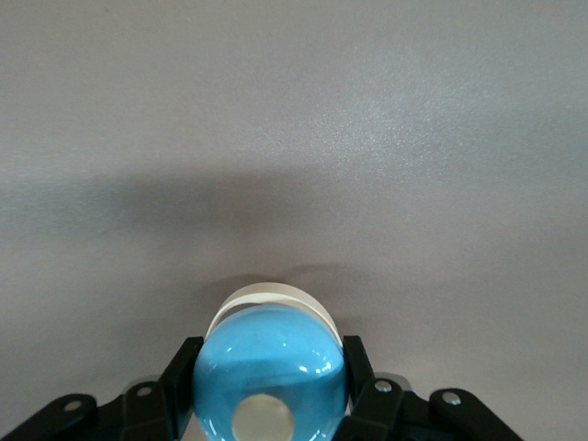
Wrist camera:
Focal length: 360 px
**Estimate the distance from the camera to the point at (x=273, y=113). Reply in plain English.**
163 mm or so.

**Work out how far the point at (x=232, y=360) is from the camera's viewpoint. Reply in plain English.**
The point at (x=232, y=360) sits about 116 mm away.

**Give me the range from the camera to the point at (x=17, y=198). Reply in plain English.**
Approximately 165 mm.

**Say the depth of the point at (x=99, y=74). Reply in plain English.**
About 158 mm from the camera.

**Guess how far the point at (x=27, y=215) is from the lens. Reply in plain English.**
I'd say 166 mm.

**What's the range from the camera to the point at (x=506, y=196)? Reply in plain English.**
Estimated at 172 mm.

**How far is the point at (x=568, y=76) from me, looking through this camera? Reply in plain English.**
The camera is 165 mm from the point at (x=568, y=76).

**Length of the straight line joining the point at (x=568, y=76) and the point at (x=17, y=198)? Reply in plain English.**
Close to 264 mm.

